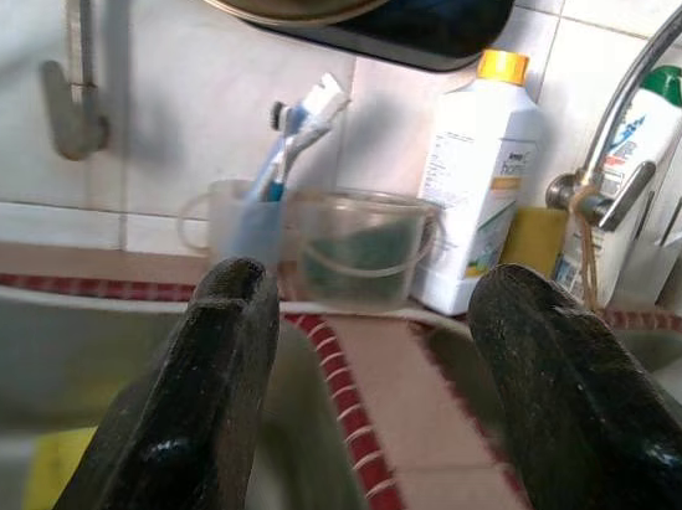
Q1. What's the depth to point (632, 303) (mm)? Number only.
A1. 552

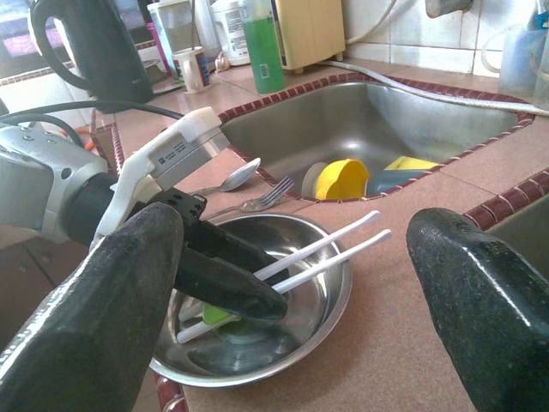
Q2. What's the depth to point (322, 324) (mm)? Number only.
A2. 200

